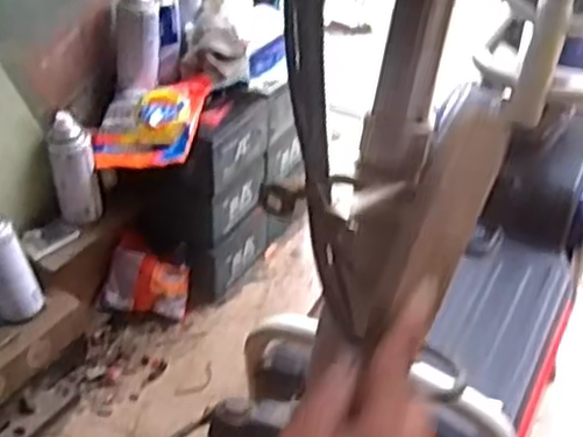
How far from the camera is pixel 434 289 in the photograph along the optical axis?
43.3 cm

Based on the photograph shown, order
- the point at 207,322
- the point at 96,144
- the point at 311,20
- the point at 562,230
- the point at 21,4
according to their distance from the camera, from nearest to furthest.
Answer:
1. the point at 311,20
2. the point at 562,230
3. the point at 21,4
4. the point at 96,144
5. the point at 207,322

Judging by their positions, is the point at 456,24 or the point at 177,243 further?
the point at 177,243

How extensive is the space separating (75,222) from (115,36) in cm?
27.9

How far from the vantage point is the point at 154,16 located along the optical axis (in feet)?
3.815

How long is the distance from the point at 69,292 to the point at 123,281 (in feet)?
0.393

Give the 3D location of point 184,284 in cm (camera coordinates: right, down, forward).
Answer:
(-16.6, 10.2, 126.9)

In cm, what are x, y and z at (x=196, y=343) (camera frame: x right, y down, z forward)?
(-14.4, 18.9, 123.6)

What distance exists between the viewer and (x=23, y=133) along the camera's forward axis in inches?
43.09

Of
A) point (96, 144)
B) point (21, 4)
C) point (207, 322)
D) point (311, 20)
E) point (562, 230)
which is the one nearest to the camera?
point (311, 20)

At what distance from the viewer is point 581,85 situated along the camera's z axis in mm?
1015

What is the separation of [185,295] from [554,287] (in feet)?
1.906

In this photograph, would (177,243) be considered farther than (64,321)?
Yes

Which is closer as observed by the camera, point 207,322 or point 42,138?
point 42,138

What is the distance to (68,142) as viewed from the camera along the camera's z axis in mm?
1119

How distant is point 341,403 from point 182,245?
2.876 feet

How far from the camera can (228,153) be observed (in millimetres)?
1196

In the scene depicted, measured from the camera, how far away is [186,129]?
45.10 inches

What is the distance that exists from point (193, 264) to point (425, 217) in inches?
33.95

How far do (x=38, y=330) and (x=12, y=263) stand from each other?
0.334ft

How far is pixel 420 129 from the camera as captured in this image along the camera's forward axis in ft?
1.544

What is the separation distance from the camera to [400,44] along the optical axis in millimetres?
460

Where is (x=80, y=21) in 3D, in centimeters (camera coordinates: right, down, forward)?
(-29.6, -27.7, 114.5)
